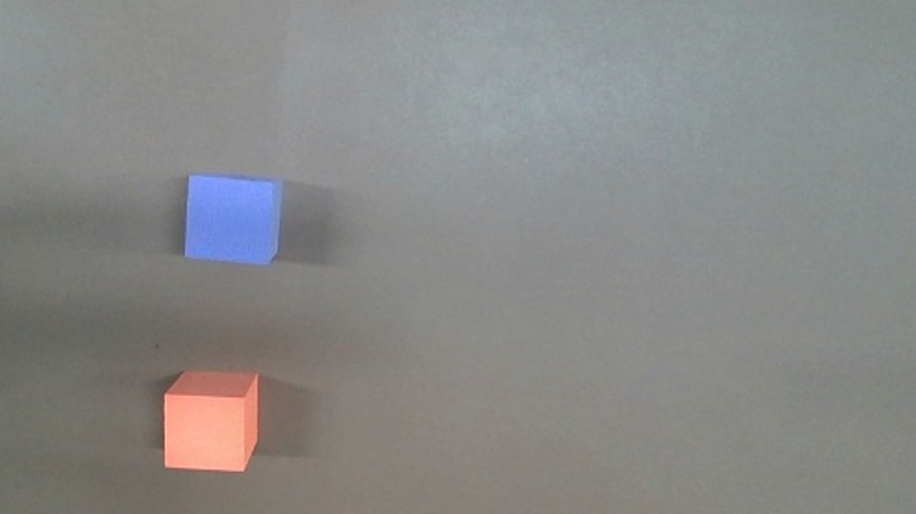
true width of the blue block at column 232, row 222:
6.5cm
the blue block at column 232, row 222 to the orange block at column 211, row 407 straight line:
14.4cm
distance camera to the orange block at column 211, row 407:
54.7cm
